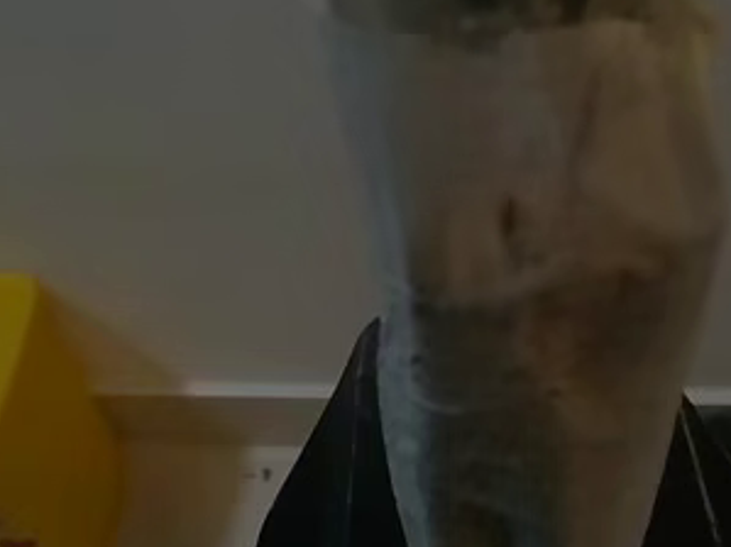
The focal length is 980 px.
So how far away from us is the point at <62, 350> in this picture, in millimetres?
1012 millimetres.
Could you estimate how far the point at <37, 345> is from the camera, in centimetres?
95.5 centimetres.
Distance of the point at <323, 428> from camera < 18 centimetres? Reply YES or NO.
YES.
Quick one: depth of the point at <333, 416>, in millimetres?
79 millimetres.
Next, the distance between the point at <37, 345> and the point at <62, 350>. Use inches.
2.3 inches.
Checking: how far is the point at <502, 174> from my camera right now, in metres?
0.057 metres.
